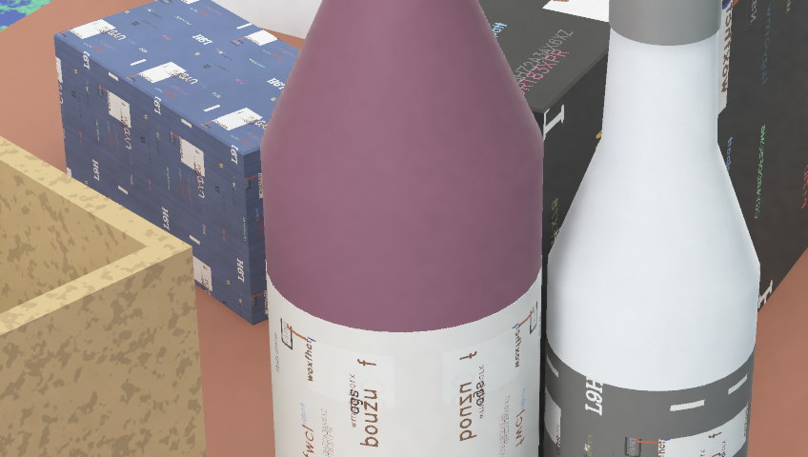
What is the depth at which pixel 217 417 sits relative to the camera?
0.853 metres

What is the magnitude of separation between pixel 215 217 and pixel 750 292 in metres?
0.292

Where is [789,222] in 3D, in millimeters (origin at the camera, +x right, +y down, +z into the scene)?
(148, -2, 916)

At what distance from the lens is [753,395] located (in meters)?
0.860

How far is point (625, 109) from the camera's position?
2.091ft

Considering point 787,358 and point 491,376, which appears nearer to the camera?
point 491,376

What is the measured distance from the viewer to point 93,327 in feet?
2.000

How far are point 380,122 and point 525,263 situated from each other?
61mm

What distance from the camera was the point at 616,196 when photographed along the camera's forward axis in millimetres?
647

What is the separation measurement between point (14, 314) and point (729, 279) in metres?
0.195

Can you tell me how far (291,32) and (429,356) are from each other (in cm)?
51.4

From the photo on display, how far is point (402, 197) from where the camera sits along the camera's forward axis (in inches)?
23.81

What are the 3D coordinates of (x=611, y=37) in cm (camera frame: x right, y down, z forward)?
(5.5, -5.1, 63.7)

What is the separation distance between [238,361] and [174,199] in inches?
2.98

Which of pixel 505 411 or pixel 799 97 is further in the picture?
pixel 799 97

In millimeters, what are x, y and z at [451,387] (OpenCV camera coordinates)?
(13, 43, 635)

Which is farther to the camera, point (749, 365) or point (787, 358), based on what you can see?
point (787, 358)

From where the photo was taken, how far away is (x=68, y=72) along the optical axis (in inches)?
37.68

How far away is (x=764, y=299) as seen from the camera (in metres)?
0.910

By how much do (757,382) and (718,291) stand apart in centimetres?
22.3

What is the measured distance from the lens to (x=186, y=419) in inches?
25.47
